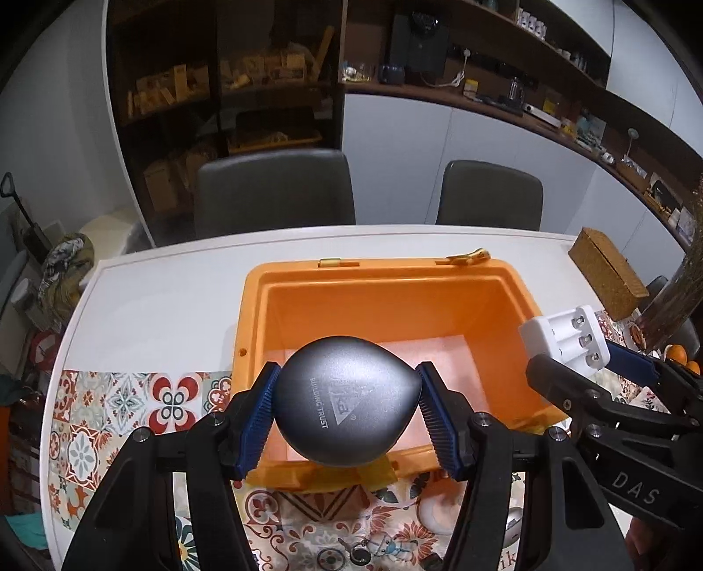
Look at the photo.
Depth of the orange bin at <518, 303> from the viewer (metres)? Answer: 0.260 metres
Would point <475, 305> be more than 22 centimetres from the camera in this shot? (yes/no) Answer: yes
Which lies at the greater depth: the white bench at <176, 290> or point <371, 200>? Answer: point <371, 200>
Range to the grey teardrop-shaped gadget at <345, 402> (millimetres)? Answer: 92 millimetres
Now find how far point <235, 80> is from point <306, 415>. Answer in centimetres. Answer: 110.8 centimetres
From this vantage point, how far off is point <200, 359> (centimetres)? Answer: 33.5 centimetres
